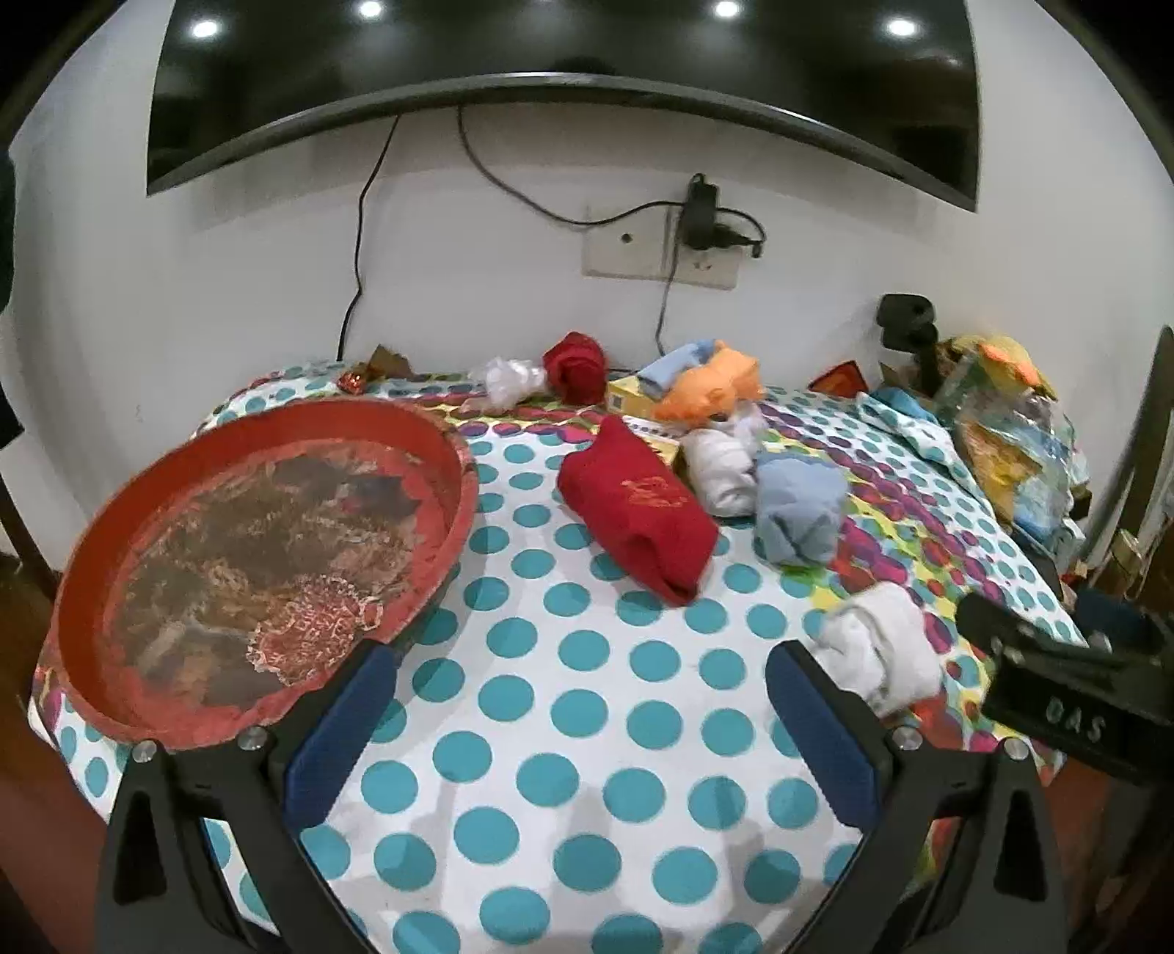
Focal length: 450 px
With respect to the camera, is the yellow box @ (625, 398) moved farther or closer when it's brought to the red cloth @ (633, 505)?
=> closer
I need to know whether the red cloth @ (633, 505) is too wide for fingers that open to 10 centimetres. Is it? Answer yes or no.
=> No.
